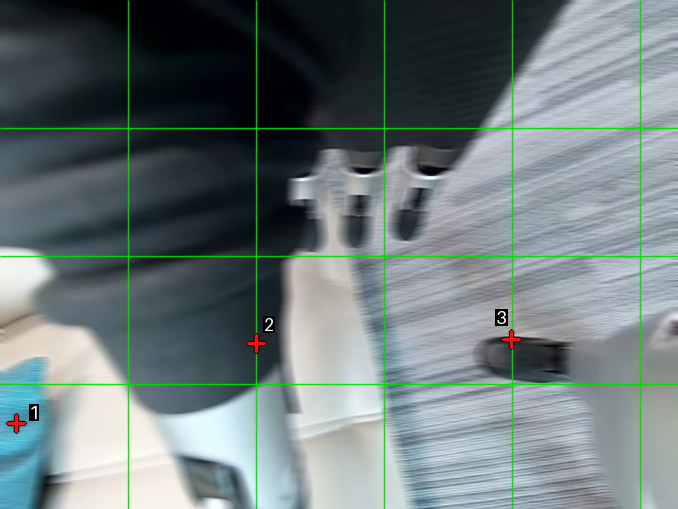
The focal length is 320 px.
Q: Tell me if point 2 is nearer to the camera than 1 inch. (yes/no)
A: no
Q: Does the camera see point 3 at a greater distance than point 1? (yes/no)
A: yes
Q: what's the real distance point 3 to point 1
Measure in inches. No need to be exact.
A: 25 inches
